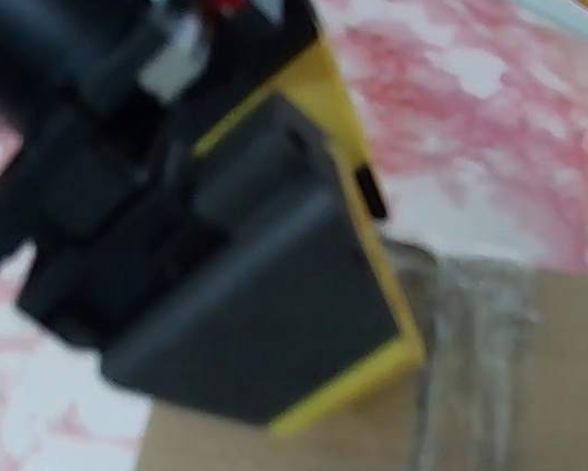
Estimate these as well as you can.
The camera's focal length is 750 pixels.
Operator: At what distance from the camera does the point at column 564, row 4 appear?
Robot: 0.499 m or so.
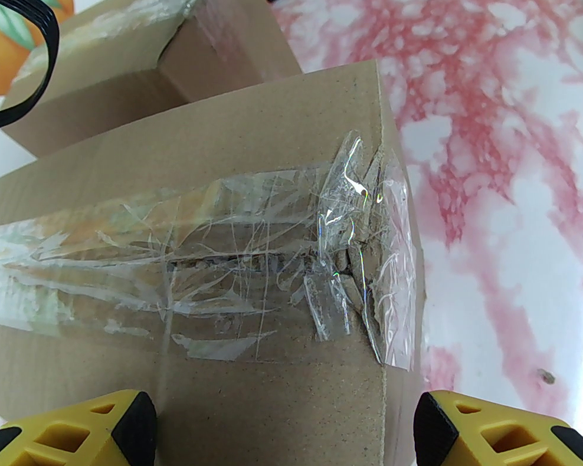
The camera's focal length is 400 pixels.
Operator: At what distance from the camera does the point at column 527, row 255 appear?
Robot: 0.224 m or so.
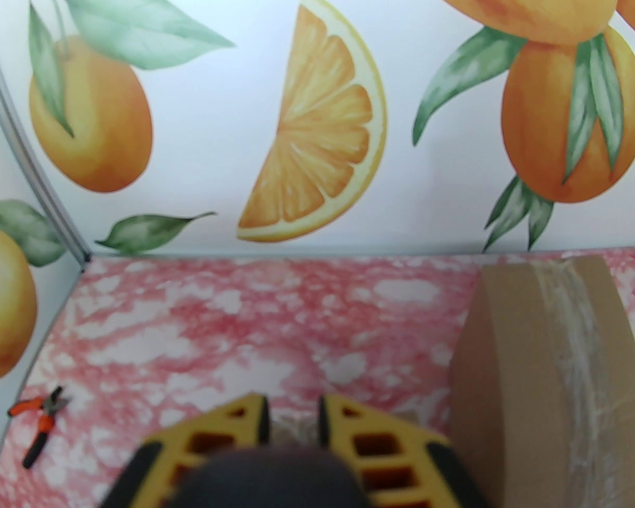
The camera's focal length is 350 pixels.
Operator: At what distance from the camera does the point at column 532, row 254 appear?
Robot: 0.445 m or so.
